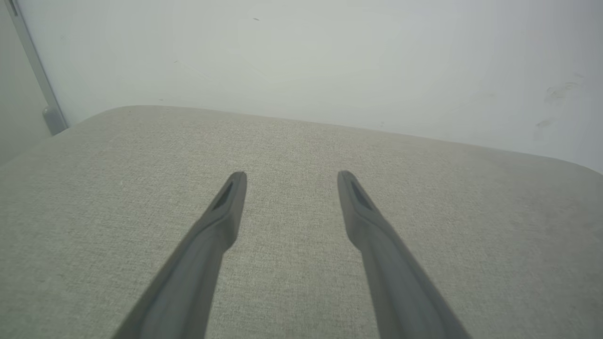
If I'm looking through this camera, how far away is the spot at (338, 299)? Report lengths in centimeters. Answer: 18.4 cm
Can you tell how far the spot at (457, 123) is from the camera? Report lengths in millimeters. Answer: 661 mm
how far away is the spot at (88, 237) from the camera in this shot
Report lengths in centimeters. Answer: 20.1 cm
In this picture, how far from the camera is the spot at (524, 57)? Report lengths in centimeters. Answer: 55.5 cm
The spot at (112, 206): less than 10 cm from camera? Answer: No
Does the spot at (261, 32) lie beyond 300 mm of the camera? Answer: Yes
